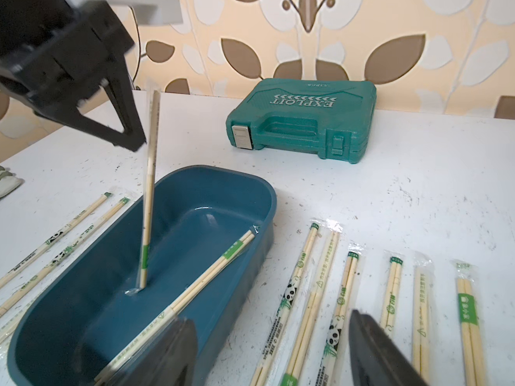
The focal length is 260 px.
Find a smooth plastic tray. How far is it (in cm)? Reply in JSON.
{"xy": [81, 321], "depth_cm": 27.1}
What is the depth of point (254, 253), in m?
0.263
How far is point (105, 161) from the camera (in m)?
0.524
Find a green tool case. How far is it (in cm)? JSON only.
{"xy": [314, 117], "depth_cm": 43.3}
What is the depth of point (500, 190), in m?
0.341
